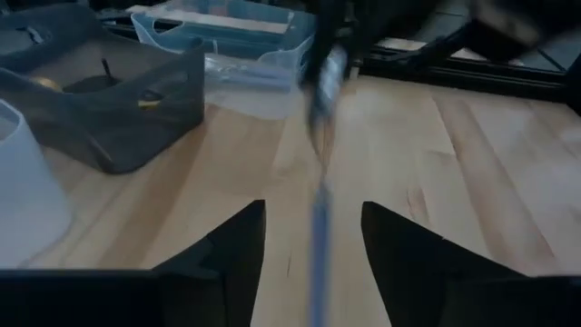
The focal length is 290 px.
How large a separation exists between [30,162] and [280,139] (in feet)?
0.646

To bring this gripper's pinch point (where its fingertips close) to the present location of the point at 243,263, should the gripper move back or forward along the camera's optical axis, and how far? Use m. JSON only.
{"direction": "back", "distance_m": 0.037}

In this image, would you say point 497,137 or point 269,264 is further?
point 497,137

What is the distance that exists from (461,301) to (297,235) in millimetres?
170

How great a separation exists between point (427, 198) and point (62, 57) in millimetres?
420

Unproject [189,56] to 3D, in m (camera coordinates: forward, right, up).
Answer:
(0.265, -0.094, 0.099)

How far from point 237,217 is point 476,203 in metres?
0.246

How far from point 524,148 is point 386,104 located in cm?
15.9

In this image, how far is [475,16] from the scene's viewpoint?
14.6 centimetres

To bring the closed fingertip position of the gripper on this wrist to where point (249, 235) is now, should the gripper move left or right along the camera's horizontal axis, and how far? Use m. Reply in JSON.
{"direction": "left", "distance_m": 0.021}

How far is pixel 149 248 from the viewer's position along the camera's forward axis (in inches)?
7.99

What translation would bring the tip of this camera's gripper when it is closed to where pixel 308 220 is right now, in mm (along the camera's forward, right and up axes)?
(121, 2, -23)

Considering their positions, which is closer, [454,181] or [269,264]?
[269,264]

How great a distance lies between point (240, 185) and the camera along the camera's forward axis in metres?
0.253

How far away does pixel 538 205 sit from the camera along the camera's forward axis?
26.1cm

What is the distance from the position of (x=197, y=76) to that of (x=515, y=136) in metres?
0.362

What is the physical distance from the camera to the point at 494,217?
0.808 feet

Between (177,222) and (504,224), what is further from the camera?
(504,224)

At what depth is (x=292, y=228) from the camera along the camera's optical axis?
0.225 meters

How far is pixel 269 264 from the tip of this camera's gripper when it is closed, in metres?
0.106

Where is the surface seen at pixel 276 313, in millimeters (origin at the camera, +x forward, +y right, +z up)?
(177, -10, -89)

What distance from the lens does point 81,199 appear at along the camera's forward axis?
0.230m

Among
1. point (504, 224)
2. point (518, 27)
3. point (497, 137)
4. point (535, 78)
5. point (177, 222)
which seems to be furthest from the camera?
point (535, 78)

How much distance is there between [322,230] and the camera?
0.739 ft

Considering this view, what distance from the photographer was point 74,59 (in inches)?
13.59

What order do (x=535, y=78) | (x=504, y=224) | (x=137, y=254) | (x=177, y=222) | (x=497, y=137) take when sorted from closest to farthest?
(x=137, y=254) → (x=177, y=222) → (x=504, y=224) → (x=497, y=137) → (x=535, y=78)

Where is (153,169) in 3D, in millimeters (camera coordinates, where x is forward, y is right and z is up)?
(260, -123, -3)
